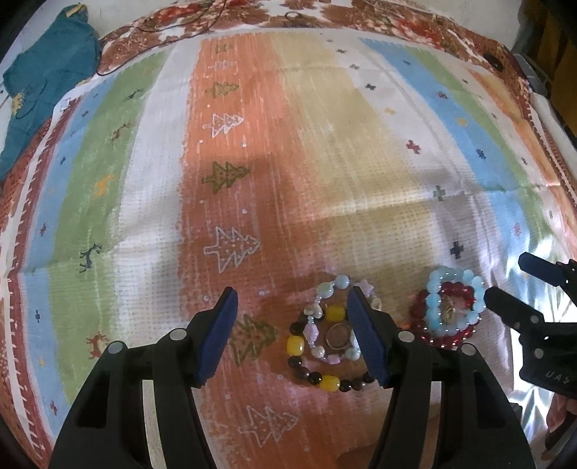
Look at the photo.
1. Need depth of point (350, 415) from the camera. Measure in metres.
0.124
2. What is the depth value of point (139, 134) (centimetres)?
20.3
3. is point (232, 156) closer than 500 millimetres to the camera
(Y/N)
Y
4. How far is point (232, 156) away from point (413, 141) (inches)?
7.5
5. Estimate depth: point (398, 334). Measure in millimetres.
74
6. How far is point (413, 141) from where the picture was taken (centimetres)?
20.7
